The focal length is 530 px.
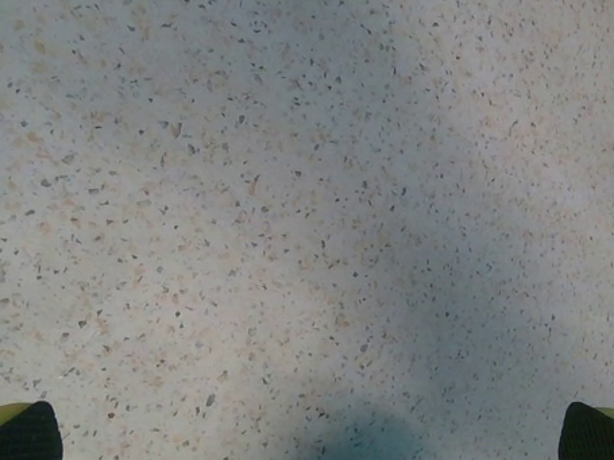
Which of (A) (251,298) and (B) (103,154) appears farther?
(A) (251,298)

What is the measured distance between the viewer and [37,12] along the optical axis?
0.18 metres

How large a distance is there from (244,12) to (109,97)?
69 mm

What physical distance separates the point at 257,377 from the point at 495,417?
18.4 cm

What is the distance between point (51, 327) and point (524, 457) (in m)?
0.32

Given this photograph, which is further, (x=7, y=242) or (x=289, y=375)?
(x=289, y=375)

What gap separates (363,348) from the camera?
269mm

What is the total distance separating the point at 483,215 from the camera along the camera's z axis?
0.32 meters

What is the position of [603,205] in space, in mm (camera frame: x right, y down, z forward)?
(223, -18, 394)

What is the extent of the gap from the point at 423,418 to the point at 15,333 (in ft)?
0.71

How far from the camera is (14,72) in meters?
0.17

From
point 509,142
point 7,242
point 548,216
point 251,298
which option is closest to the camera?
point 7,242

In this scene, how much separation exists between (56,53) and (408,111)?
16.9cm

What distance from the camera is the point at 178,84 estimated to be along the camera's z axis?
0.21 m

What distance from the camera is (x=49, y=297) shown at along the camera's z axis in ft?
0.61

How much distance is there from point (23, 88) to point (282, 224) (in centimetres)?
11.4

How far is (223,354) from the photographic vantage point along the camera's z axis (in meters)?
0.23

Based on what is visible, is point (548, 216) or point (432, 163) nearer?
point (432, 163)

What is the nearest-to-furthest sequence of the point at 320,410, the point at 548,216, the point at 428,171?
the point at 320,410 → the point at 428,171 → the point at 548,216

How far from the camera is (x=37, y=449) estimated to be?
87 mm

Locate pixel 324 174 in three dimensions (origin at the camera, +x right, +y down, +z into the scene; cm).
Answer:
(0.8, -2.6, 24.9)

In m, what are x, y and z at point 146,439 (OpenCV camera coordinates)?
(-0.064, 0.084, 0.208)

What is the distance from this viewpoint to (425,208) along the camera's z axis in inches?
11.33
